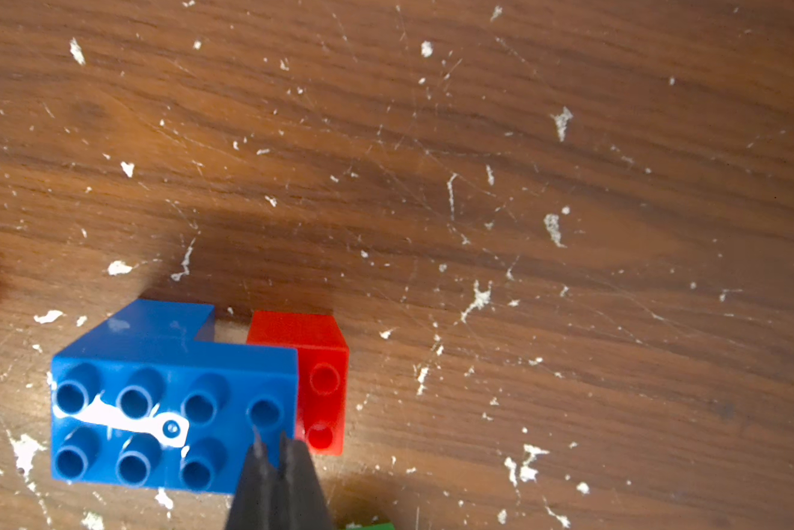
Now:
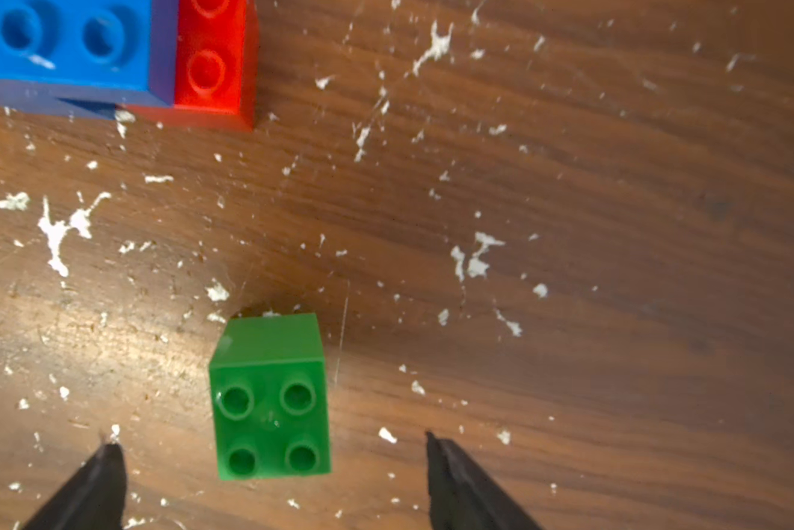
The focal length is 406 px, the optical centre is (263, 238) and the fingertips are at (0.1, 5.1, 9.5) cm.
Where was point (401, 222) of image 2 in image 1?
[460, 441]
